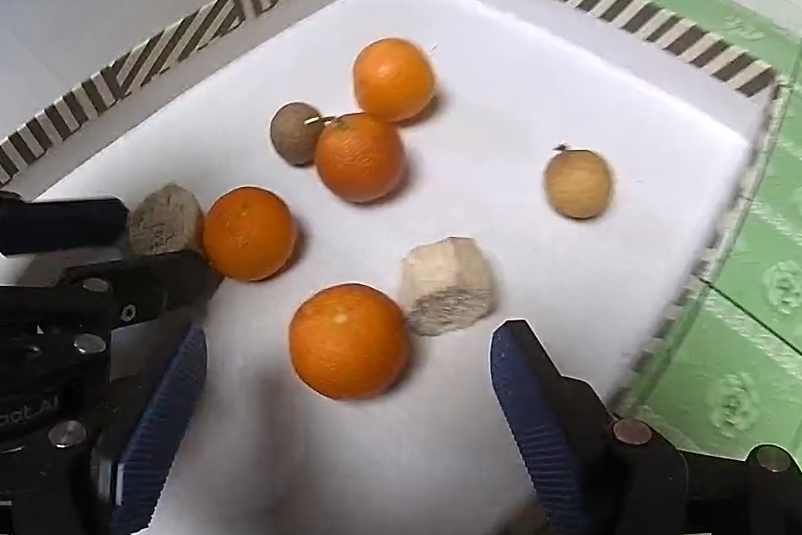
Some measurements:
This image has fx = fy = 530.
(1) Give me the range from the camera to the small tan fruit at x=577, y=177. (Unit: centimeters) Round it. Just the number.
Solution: 16
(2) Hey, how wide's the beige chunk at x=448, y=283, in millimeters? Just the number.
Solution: 27
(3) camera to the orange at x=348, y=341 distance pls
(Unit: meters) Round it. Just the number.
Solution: 0.13
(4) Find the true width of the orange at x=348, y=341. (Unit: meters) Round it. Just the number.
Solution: 0.03
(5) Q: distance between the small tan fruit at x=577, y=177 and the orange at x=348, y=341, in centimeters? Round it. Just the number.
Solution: 9
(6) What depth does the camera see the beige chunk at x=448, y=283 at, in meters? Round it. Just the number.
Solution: 0.14
